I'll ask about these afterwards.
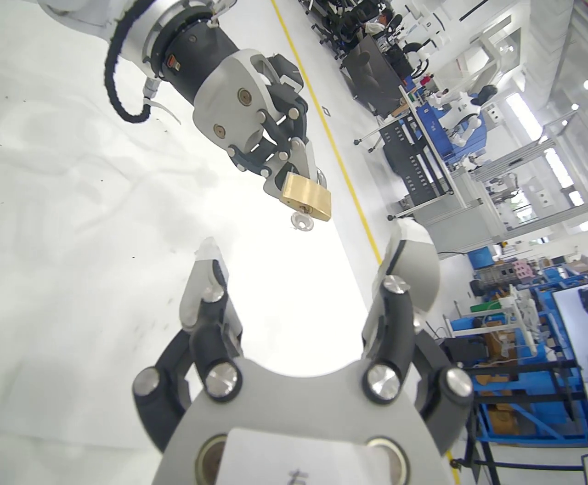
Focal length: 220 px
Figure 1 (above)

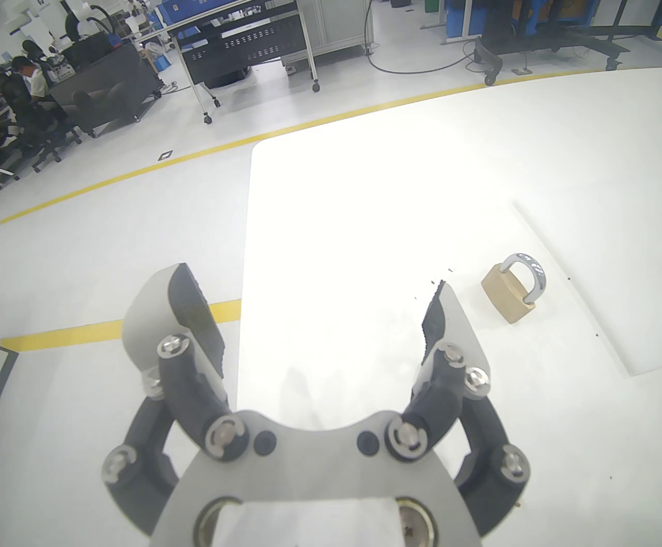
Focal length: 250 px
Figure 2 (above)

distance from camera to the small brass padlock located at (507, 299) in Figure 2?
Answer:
0.21 meters.
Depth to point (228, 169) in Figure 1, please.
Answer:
0.40 meters.
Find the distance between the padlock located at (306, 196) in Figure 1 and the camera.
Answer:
0.19 meters.
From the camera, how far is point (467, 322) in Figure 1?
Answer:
2.63 meters.
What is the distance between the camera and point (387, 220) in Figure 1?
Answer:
2.65 meters.
